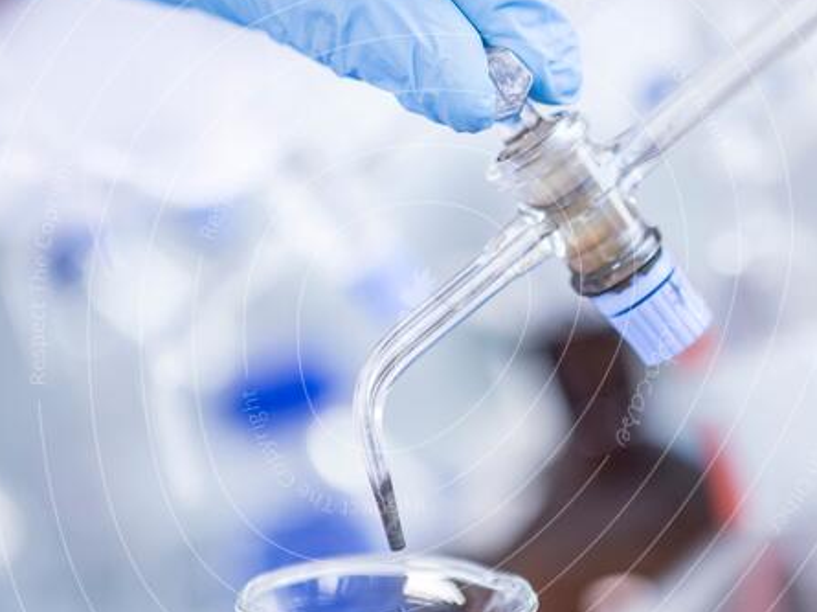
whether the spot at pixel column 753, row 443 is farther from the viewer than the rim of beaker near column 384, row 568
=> Yes
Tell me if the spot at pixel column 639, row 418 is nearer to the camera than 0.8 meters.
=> Yes
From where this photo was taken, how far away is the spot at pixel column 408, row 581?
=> 37.0 centimeters
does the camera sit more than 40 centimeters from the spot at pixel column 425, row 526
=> Yes
